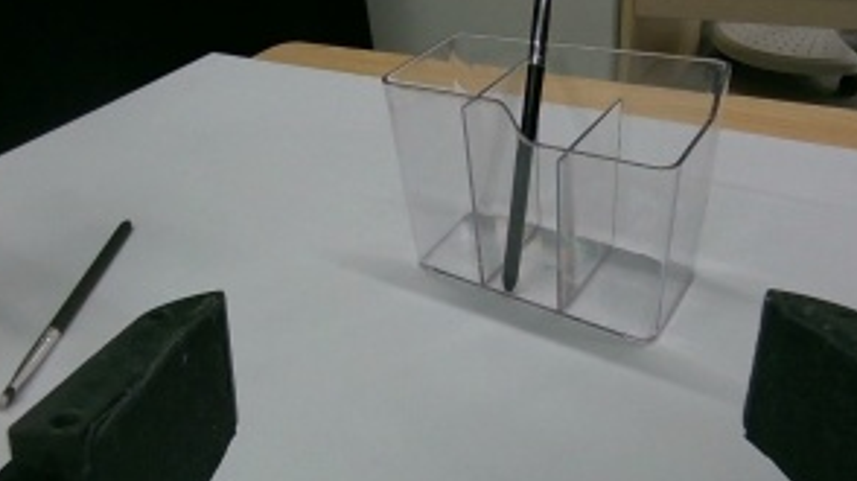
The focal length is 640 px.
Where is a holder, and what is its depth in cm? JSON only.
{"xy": [625, 144], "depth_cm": 27.9}
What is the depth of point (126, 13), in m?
1.302
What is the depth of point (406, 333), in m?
0.293
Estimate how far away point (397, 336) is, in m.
0.293
